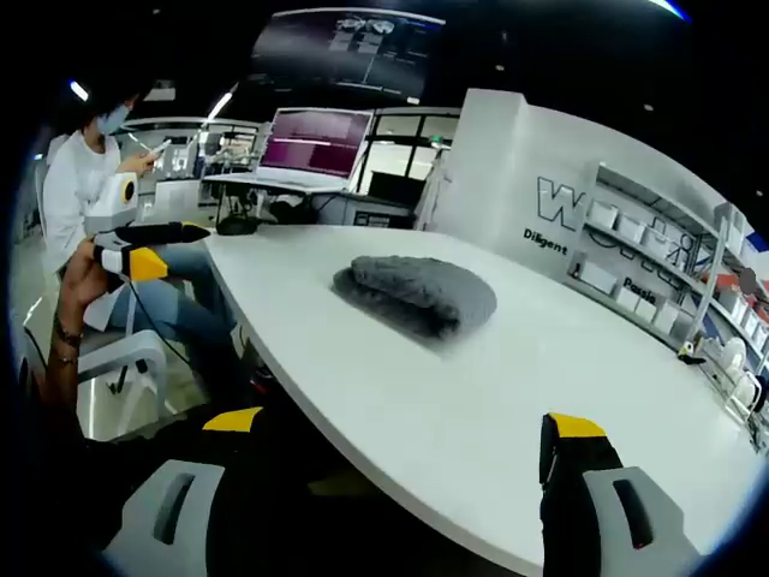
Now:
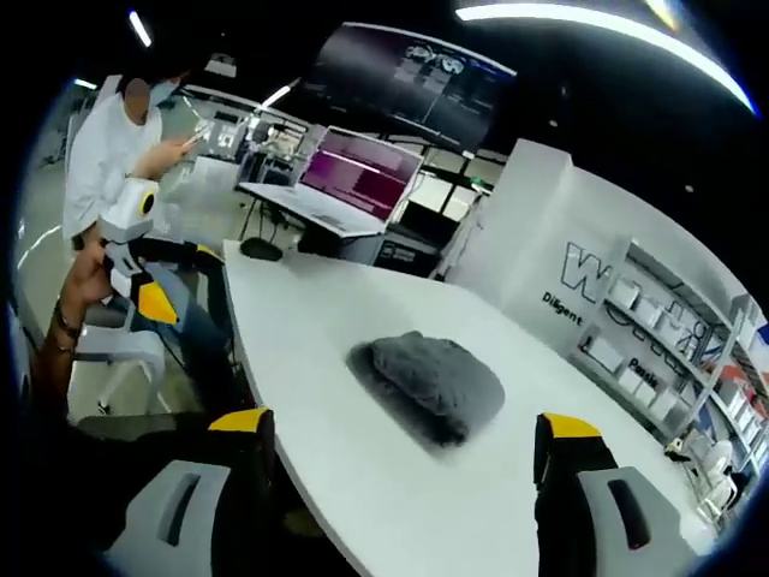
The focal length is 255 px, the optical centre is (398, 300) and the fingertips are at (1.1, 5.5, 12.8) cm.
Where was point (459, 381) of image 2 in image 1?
[441, 276]
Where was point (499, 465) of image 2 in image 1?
[504, 358]
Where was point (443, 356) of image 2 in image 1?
[424, 265]
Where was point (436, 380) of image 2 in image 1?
[416, 276]
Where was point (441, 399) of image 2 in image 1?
[425, 290]
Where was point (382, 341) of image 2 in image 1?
[359, 259]
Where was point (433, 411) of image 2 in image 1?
[420, 304]
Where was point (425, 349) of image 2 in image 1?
[405, 262]
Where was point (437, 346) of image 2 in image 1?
[418, 261]
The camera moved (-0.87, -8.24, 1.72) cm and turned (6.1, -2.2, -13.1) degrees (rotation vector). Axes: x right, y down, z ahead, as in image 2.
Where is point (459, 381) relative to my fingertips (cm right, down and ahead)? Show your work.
In image 1: (441, 276)
Lens distortion: too large to triangulate
Depth ≈ 31.2 cm
Right of the camera ≈ 7.9 cm
Down from the camera ≈ 10.5 cm
Offset = (right, down, depth) - fingertips = (7.9, 10.5, 31.2) - (1.1, 5.5, 12.8) = (6.8, 5.0, 18.4) cm
If I closed now, would that point be between the fingertips? no
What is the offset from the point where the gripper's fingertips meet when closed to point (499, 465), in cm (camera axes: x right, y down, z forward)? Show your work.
In image 1: (504, 358)
Lens distortion: too large to triangulate
Depth ≈ 26.2 cm
Right of the camera ≈ 13.1 cm
Down from the camera ≈ 21.6 cm
Offset = (right, down, depth) - fingertips = (13.1, 21.6, 26.2) - (1.1, 5.5, 12.8) = (12.0, 16.1, 13.4) cm
If I closed now, would that point be between the fingertips? no
